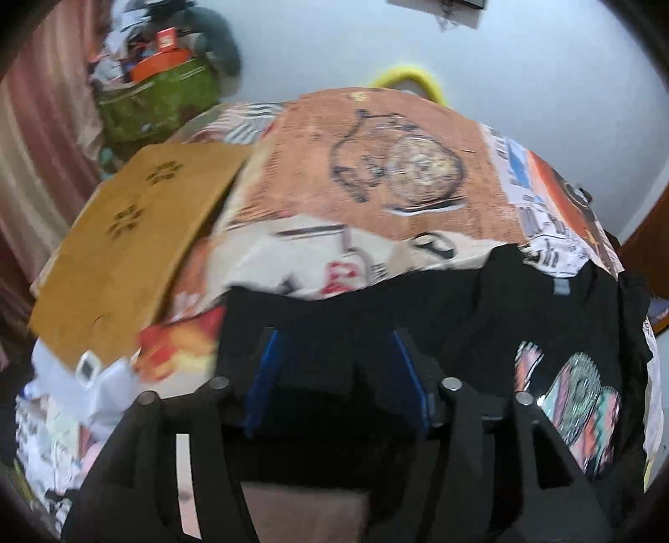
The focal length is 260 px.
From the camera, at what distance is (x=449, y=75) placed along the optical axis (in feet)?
2.78

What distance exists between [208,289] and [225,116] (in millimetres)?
588

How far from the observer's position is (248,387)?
7.5 cm

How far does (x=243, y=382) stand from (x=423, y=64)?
130.7 cm

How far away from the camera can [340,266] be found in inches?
11.50

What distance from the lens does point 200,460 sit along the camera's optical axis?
0.138 ft

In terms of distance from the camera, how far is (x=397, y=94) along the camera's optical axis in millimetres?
449

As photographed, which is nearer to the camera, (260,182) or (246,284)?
(246,284)

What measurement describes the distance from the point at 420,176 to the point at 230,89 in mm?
1285

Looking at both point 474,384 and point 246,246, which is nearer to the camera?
point 474,384

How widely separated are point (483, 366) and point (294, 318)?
160 millimetres

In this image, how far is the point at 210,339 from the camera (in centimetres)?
19.1

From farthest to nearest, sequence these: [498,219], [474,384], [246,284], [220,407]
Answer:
[498,219], [246,284], [474,384], [220,407]

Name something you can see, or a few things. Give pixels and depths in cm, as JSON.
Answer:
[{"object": "newspaper-print cover", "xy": [376, 176], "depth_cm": 37.2}, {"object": "brown cardboard sheet", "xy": [126, 251], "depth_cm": 29.3}, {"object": "small black T-shirt", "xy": [494, 309], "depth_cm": 19.4}]

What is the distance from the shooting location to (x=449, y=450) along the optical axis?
0.156 feet

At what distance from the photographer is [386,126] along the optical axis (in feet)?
1.26

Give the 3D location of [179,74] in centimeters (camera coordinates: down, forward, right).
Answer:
(-84.1, 71.0, -67.1)

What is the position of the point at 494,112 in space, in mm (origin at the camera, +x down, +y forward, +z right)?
(-785, 922, 798)
